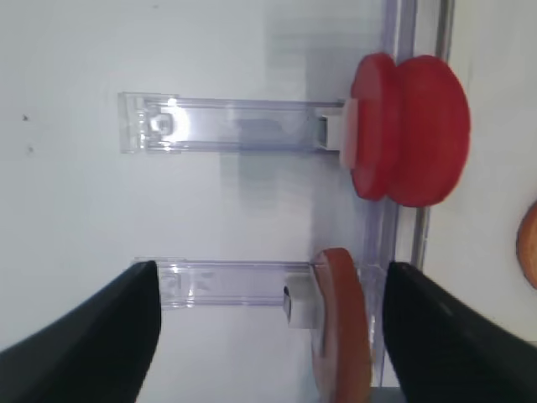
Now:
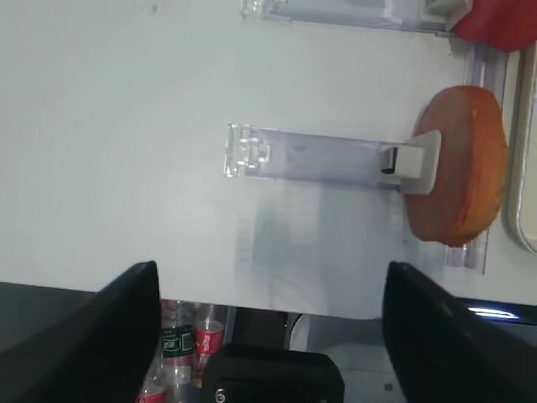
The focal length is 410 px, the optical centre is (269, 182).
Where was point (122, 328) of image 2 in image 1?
on the gripper
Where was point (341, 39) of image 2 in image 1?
[237, 168]
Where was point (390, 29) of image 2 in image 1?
[288, 154]
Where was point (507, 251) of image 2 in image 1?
hidden
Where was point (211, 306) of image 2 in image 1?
out of view
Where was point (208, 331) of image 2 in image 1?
out of view
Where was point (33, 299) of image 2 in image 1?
out of view
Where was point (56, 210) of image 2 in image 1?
out of view
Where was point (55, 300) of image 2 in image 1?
out of view
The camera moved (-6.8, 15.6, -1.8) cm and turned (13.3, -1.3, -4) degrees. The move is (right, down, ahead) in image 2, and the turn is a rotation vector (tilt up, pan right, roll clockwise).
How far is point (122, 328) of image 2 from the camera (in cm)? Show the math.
Same point in image 1: it moves with the camera, so can't triangulate
Depth ≈ 9.3 cm
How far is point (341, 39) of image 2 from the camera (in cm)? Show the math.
Same point in image 1: (237, 168)
Lens distortion: small
With the camera's turn undone = (237, 168) rotated by (-13.3, 1.3, 4) degrees = (244, 262)
Shift in y = 262 − 39 = 223 px
Pixels from centre = 262 − 182 = 80 px
Depth = (focal length × move down − pixels from centre × move ahead) ÷ shift = (410 × 15.6 − 80 × (-1.8)) ÷ 223 = (6396 − (-144)) ÷ 223 = 6540 ÷ 223 = 29.3 cm
